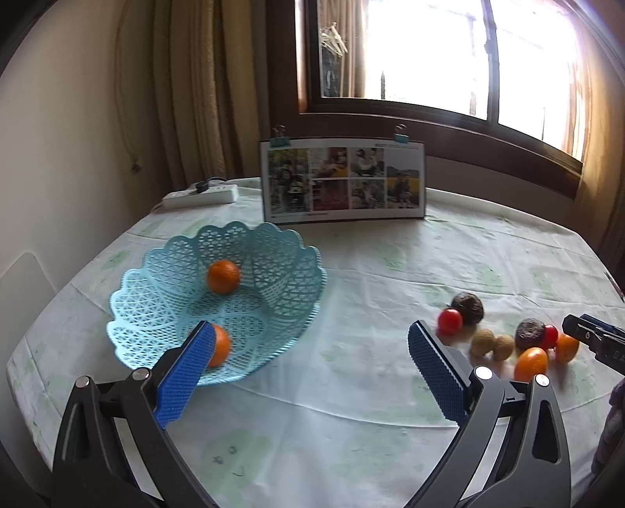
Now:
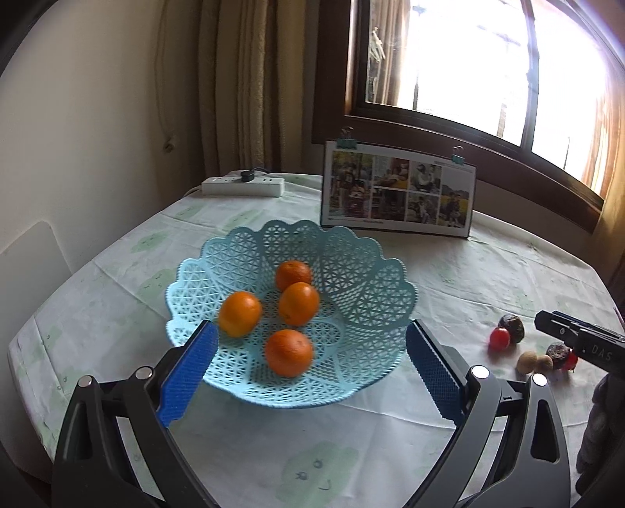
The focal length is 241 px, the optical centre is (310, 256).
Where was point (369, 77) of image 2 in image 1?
[325, 73]
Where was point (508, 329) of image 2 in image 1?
[460, 309]
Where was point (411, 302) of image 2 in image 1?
[319, 288]
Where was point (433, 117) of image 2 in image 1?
[391, 102]
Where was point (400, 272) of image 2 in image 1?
[315, 259]
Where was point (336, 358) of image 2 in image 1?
[256, 349]
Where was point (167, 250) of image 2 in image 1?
[129, 265]
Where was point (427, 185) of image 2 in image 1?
[370, 169]
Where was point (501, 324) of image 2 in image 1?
[452, 305]
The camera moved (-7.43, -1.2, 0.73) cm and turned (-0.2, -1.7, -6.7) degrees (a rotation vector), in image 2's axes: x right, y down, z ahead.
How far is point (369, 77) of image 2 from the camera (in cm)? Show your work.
Same point in image 1: (325, 73)
Lens distortion: too large to triangulate
Estimated depth ≈ 70.9 cm
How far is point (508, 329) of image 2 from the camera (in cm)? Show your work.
Same point in image 1: (460, 309)
Lens distortion: too large to triangulate
Estimated depth ≈ 19.7 cm
